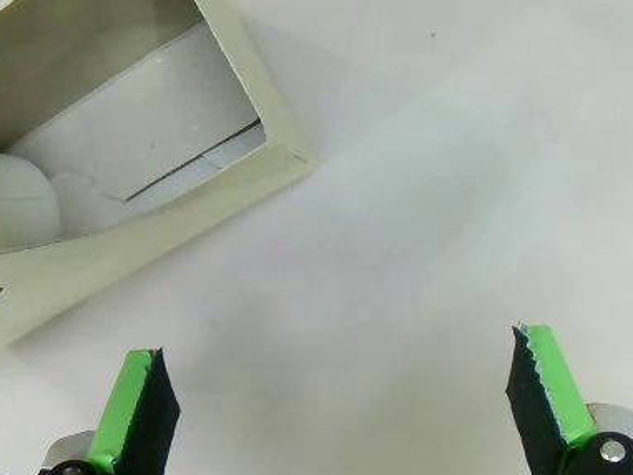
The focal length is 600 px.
Prompt: The spot at pixel (113, 288) farther than the spot at pixel (524, 379) by in metres?
Response: 0.135 m

Prompt: From this vantage point, how far off is the spot at pixel (269, 82) in metres?
Response: 0.245 m

Prompt: Estimate depth: the spot at pixel (34, 25). Give it in metres.
Response: 0.184 m

Prompt: Please give distance of the spot at pixel (404, 155) from the spot at pixel (34, 25). Give it in metres.
Response: 0.150 m

